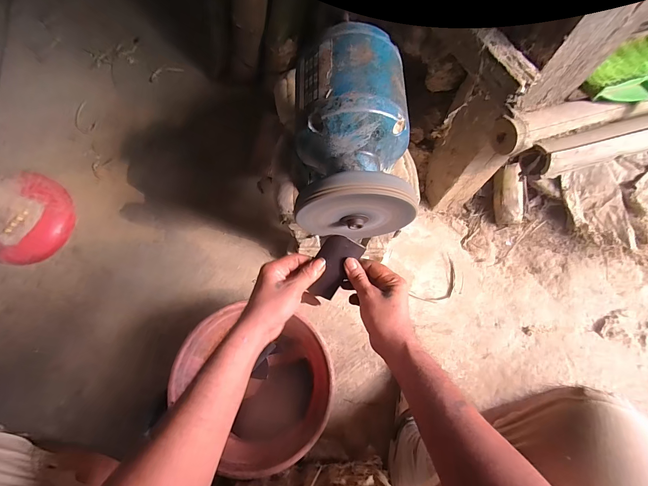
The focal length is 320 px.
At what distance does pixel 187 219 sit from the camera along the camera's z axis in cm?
82.0

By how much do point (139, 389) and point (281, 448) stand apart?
0.339m

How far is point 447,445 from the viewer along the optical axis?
0.297 metres

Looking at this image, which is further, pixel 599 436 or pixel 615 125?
pixel 615 125

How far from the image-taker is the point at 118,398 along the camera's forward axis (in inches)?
27.21

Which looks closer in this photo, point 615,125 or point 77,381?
point 615,125

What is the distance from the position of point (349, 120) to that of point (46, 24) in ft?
3.891

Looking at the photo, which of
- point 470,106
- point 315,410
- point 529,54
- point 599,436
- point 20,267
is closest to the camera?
point 599,436

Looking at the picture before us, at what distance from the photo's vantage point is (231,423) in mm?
347

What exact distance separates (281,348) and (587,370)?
756 mm

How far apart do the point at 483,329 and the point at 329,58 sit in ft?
2.378

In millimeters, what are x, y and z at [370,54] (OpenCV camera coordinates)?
(54, -218, 364)

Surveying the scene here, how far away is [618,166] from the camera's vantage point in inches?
32.67

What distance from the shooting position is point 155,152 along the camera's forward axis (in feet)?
2.799

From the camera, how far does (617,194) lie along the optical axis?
2.668ft

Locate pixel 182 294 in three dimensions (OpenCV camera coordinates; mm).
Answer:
(-348, 125, 774)

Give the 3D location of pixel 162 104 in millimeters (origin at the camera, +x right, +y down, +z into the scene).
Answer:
(-460, -394, 897)

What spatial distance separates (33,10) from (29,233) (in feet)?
2.425

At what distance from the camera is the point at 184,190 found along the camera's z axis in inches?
32.51

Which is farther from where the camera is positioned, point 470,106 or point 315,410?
point 315,410

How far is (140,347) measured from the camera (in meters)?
0.729

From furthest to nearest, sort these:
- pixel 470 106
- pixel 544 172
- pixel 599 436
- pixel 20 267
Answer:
pixel 20 267, pixel 470 106, pixel 544 172, pixel 599 436

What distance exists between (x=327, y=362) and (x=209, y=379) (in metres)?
0.350
